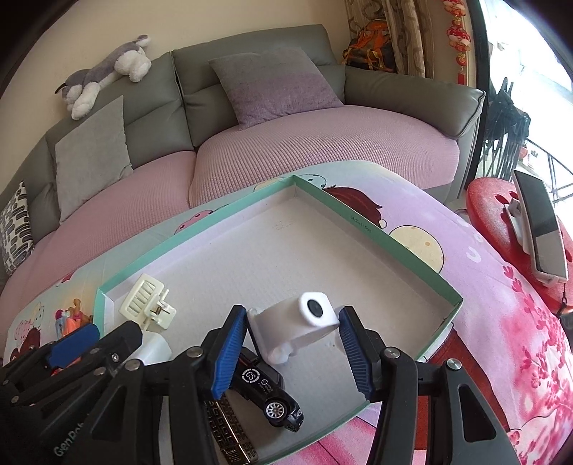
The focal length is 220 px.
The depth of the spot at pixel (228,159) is 44.7 centimeters.
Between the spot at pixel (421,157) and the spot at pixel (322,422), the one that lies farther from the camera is the spot at pixel (421,157).
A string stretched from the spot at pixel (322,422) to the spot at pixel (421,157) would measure 60.2 centimeters.
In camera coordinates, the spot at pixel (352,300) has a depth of 16.9 centimeters.
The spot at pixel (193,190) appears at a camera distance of 43.9 centimeters.
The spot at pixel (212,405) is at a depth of 11.2 centimeters.
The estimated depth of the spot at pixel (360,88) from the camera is 73.9 centimeters.
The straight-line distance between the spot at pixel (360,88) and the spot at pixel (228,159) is 74.3 centimeters.
